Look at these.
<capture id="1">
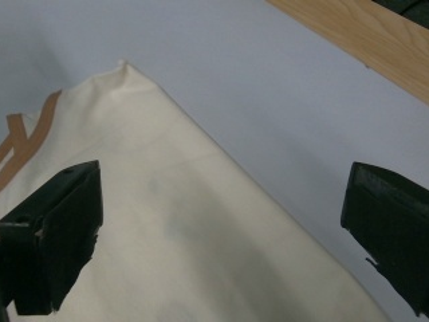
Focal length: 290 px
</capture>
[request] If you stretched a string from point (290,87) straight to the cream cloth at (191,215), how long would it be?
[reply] About 12.8 cm.
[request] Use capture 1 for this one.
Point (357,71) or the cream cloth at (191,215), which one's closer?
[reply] The cream cloth at (191,215).
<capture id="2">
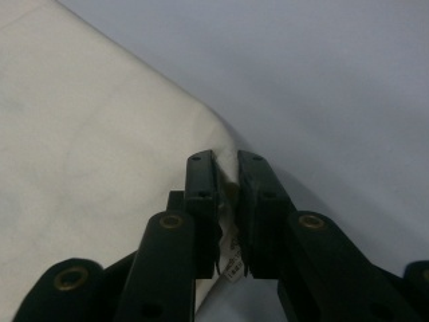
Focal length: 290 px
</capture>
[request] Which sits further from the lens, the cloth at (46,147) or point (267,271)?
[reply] The cloth at (46,147).
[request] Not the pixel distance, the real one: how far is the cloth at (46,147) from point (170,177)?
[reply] About 6.7 cm.
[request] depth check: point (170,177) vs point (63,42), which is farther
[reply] Point (63,42).
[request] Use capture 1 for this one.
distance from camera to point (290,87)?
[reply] About 23.5 cm.
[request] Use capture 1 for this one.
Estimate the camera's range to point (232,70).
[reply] About 24.8 cm.
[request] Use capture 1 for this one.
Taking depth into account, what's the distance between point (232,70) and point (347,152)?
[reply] About 11.2 cm.
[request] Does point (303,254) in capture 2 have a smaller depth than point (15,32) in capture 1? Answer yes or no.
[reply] Yes.
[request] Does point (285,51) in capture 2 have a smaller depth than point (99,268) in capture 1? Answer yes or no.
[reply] Yes.
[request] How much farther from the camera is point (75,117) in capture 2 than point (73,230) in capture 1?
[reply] 5.6 cm.
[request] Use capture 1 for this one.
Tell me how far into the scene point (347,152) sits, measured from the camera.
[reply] About 20.5 cm.
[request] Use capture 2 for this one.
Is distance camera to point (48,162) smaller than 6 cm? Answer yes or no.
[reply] No.
